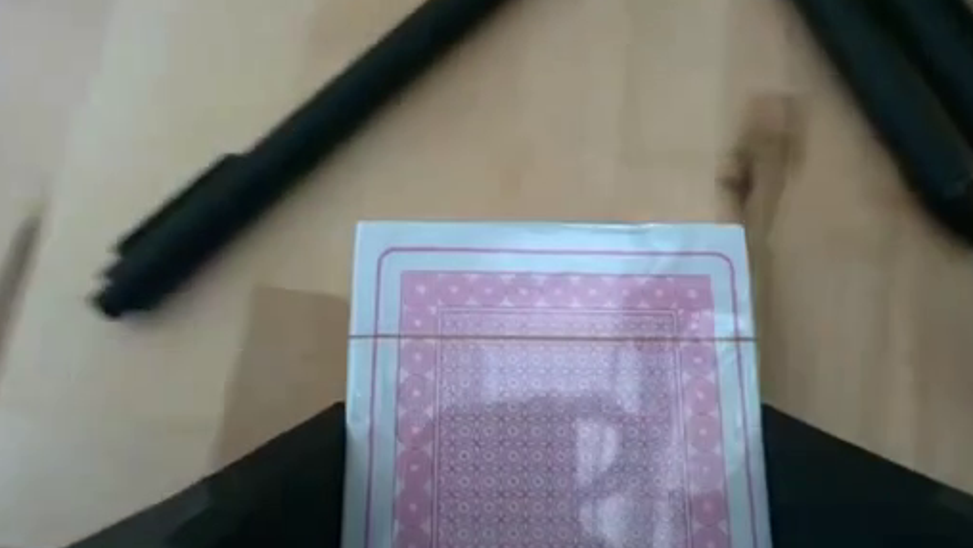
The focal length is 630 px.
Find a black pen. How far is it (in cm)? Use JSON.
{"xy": [889, 91], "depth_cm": 12.5}
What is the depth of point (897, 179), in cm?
12.5
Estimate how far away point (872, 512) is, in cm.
7.3
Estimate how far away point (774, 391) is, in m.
0.12
